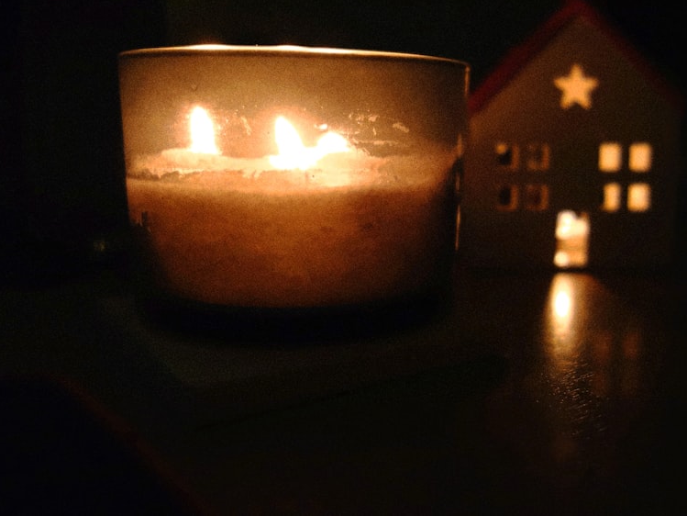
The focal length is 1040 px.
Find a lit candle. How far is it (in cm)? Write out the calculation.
Position in the image: (292, 180)
Opposite edges: (127, 161), (454, 194)
Size in the image = sqrt((454 - 127)^2 + (194 - 161)^2) = 329 px
True size ≈ 10.3 cm
Depth = focal length * true size / size in the image = 1040 * 10.3 / 329 = 32.6 cm
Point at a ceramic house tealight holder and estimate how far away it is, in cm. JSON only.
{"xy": [570, 150], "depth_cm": 46.1}
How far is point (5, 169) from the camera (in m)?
0.427
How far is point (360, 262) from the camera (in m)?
0.323
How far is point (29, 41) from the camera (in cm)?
43.7
